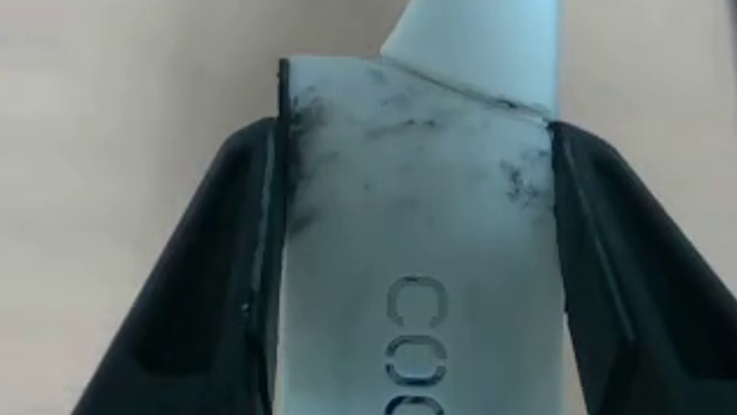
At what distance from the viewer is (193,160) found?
0.244 m

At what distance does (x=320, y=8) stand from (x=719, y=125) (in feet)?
0.454

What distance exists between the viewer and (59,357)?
223 mm

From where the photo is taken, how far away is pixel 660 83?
0.249 m

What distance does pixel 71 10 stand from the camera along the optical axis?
272mm

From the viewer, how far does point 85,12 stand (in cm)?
27.1

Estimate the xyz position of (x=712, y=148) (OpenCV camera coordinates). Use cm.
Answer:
(11.1, -1.9, 24.6)

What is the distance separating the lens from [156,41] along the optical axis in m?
0.264

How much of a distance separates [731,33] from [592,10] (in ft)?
0.151

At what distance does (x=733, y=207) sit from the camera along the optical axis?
0.245 m

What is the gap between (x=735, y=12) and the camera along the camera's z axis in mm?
257

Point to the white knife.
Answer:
[426,378]

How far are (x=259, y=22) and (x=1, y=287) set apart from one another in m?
0.120

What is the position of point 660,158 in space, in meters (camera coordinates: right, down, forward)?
(0.093, -0.016, 0.244)

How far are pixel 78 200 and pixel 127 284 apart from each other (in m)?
0.034
